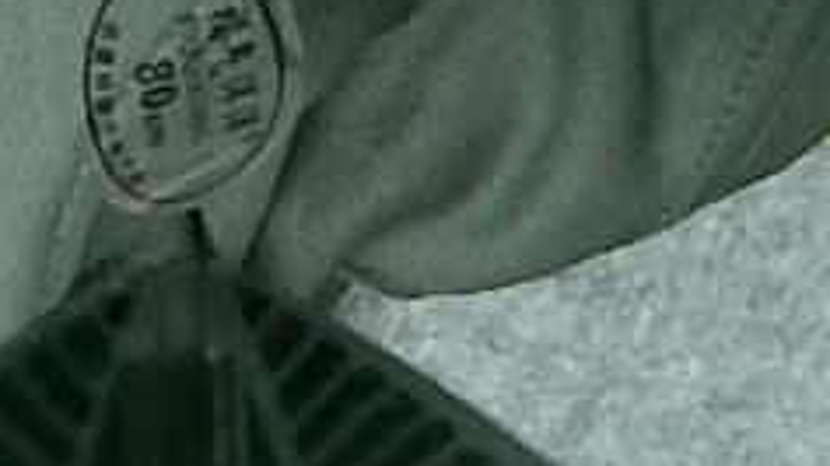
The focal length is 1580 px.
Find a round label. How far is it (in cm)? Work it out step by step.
Location: (183, 50)
Edges: (85, 80), (281, 80)
Size in pixels = 281 - 85 = 196 px
Real size ~ 2.1 cm
Depth = focal length * real size / size in pixels = 1580 * 2.1 / 196 = 16.9 cm
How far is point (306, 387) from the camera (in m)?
0.114
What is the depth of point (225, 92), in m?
0.167
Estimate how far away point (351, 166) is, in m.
0.202
